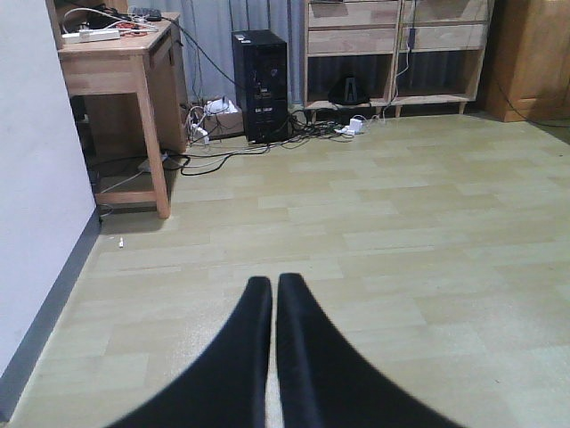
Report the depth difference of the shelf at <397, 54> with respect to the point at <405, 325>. 1.36 meters.
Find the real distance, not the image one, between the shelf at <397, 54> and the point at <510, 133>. 0.88 meters.
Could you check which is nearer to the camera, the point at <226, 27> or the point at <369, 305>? The point at <369, 305>.
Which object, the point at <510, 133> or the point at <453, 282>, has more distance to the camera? The point at <510, 133>.
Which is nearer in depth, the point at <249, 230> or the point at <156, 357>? The point at <156, 357>.
